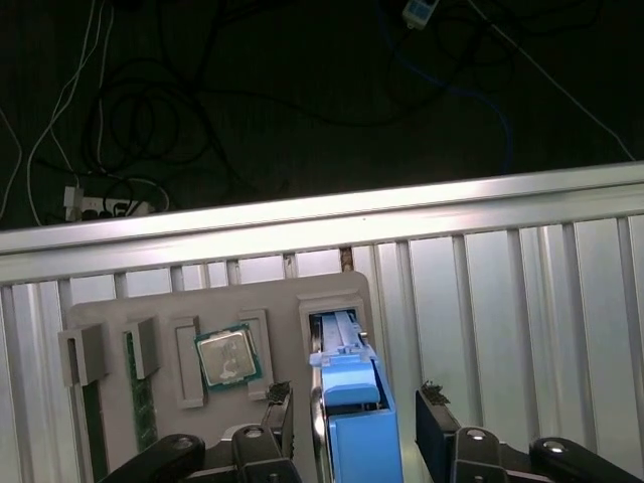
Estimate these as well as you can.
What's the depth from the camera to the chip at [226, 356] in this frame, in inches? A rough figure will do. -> 10 inches
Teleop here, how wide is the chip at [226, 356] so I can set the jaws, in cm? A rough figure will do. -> 4 centimetres
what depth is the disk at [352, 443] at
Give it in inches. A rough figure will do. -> 5 inches
